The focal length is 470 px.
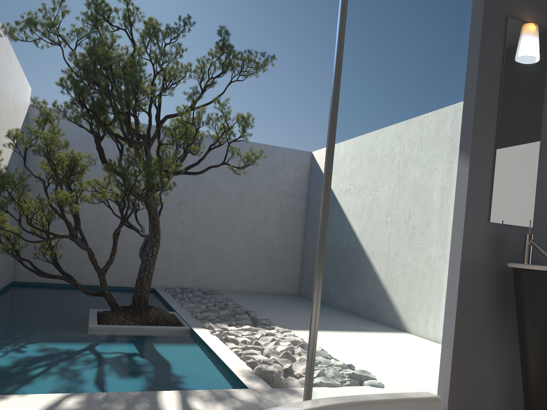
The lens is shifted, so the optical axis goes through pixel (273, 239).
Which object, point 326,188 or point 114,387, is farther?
point 114,387

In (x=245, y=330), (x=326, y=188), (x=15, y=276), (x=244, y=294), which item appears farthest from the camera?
(x=244, y=294)

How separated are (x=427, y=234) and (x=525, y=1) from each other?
1.59 metres

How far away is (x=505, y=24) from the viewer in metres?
2.91

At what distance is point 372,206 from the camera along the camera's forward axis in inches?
108

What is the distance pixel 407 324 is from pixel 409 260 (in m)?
0.38

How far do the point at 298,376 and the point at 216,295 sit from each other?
436cm

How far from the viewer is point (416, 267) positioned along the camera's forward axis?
2863 mm

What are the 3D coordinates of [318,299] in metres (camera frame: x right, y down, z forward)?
(0.25, 0.33, 2.62)

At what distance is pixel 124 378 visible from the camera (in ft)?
10.6

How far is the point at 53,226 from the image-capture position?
7.48 m

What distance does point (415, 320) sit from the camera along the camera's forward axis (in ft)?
9.43

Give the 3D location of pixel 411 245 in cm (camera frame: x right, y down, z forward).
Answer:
(83, 4, 285)

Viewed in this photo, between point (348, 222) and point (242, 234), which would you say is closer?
point (348, 222)

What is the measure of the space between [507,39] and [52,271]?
6.97 meters

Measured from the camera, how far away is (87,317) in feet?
17.1

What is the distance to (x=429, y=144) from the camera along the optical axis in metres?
2.87

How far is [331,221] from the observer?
2.65 meters

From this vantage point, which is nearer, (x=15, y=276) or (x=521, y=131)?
(x=521, y=131)

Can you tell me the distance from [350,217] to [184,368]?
1.82 m

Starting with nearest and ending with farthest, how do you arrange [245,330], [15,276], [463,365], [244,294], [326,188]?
[326,188]
[463,365]
[245,330]
[15,276]
[244,294]

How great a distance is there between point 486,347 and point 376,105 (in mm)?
1627

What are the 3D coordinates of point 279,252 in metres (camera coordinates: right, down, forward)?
(0.12, 0.24, 8.85)
